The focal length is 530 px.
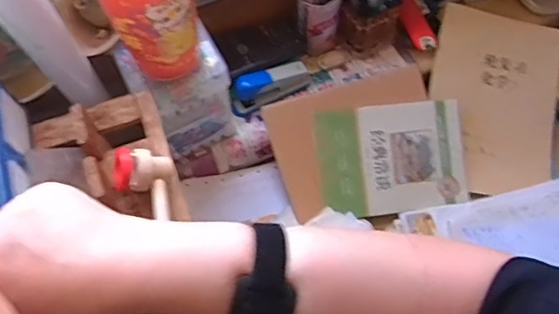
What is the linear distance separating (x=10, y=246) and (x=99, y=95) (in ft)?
1.471

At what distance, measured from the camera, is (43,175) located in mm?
515

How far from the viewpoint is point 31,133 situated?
1.805ft

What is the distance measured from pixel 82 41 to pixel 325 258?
565 mm

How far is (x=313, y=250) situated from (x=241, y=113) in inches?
20.02

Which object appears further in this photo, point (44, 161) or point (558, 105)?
point (558, 105)

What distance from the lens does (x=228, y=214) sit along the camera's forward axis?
77.9 centimetres

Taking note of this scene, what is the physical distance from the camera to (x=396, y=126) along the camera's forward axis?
0.803 meters

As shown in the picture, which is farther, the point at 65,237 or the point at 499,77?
the point at 499,77

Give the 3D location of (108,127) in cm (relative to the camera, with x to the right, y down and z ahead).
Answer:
(-18.2, -3.2, 56.2)

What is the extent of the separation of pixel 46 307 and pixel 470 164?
68.4cm

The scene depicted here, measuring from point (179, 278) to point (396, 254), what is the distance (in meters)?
0.127

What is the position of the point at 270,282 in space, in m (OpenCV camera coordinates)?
(-0.005, 0.071, 0.303)

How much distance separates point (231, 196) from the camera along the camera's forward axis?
2.583 feet

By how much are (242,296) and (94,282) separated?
8.3 centimetres

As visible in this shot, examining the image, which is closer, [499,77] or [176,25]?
[176,25]

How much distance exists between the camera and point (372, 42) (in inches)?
31.42

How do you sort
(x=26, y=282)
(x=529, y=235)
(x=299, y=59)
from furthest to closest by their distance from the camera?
(x=299, y=59) → (x=529, y=235) → (x=26, y=282)

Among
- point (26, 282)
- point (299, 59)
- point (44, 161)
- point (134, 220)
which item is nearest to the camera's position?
point (26, 282)

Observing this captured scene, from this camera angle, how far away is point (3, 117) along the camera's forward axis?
506 mm

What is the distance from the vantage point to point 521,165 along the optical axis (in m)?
0.826

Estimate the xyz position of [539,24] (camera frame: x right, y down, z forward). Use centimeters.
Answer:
(43.3, -22.1, 86.5)

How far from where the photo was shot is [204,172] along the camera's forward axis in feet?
2.559
